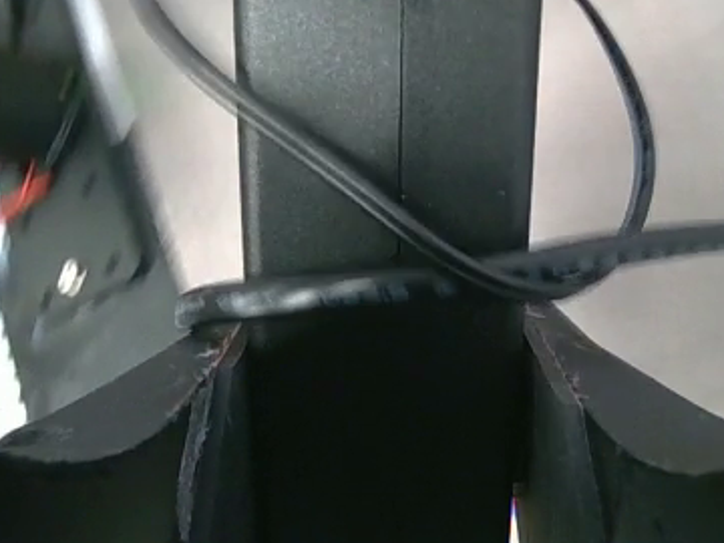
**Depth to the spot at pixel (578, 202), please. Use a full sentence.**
From where the picture was taken, the spot at pixel (578, 202) is about 11.2 inches away.

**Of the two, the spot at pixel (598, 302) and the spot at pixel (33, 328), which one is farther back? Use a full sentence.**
Between the spot at pixel (598, 302) and the spot at pixel (33, 328), the more distant from the lens is the spot at pixel (33, 328).

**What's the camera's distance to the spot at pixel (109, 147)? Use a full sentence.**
The spot at pixel (109, 147) has a depth from the camera of 14.6 inches.

